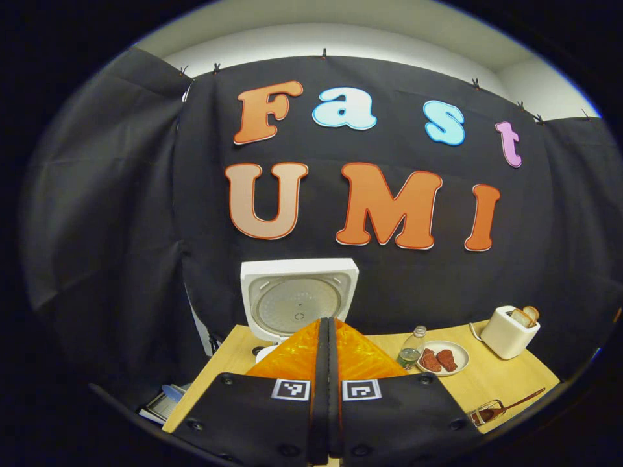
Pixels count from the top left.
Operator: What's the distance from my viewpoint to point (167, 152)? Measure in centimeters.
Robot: That's 69.2 centimeters.
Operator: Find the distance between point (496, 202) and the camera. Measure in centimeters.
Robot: Somewhere near 58.8 centimeters.
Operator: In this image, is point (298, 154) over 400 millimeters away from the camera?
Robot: Yes
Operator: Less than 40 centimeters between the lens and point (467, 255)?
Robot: No
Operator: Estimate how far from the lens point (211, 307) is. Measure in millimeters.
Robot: I'd say 881 millimeters.
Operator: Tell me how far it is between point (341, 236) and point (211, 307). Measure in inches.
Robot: 29.4 inches
